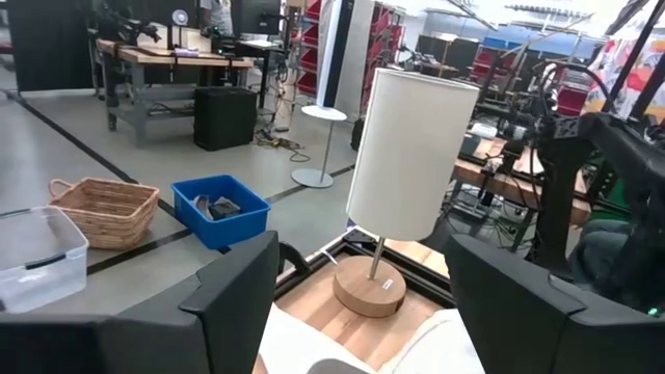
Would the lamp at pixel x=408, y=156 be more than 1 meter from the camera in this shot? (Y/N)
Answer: N
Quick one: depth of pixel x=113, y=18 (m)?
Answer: Around 3.105 meters
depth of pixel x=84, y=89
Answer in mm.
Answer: Around 4078 millimeters
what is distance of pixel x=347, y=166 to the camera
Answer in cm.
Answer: Around 374.4 centimeters
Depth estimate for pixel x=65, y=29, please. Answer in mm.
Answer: Around 3695 millimeters
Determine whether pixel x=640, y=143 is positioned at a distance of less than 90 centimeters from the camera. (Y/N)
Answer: Y
